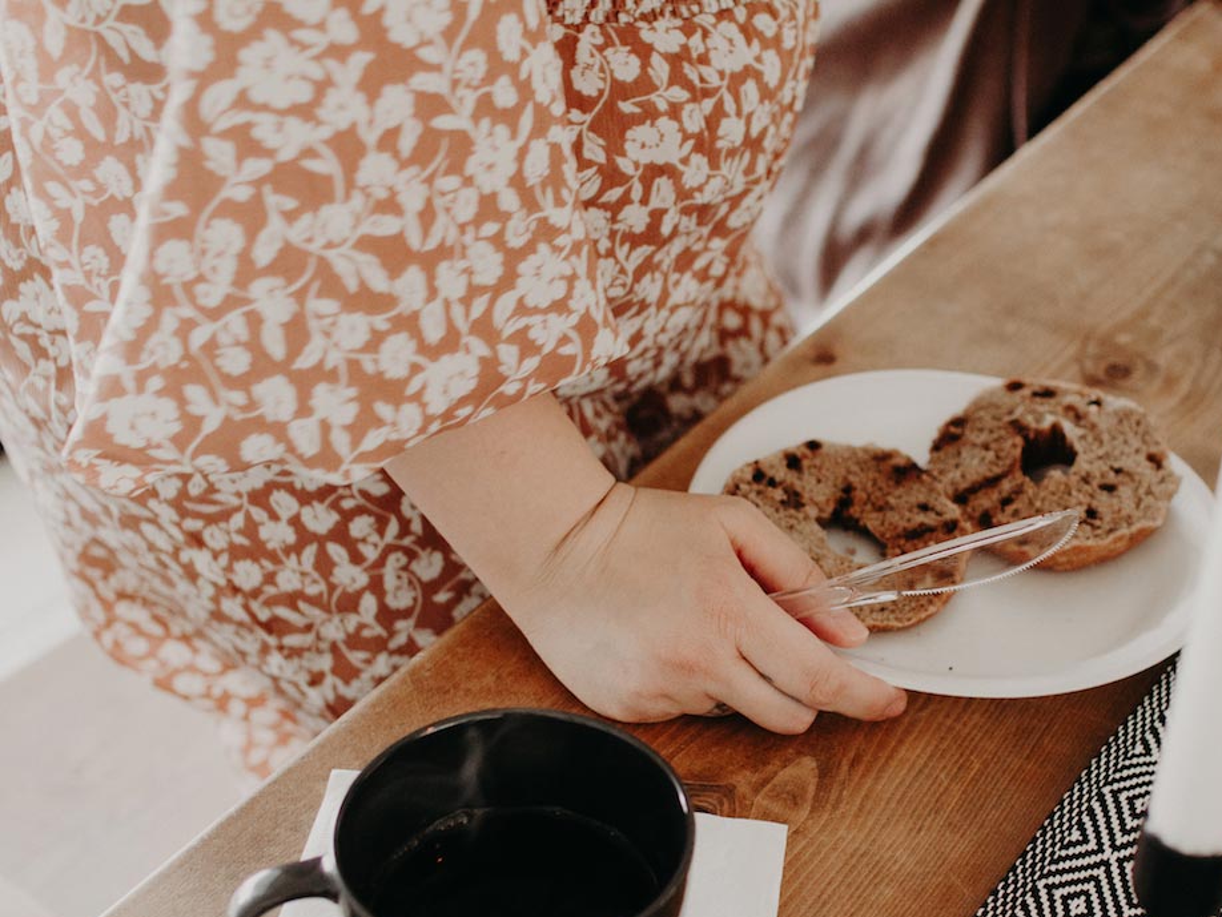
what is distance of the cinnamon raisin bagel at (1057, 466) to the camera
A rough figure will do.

~88 centimetres

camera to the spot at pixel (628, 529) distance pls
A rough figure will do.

~78 centimetres

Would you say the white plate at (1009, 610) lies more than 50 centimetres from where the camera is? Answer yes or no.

Yes

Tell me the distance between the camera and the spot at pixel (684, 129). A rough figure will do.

~83 centimetres

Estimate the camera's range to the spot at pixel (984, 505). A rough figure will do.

~85 centimetres

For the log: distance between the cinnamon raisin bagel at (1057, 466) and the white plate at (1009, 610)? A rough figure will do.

~9 centimetres

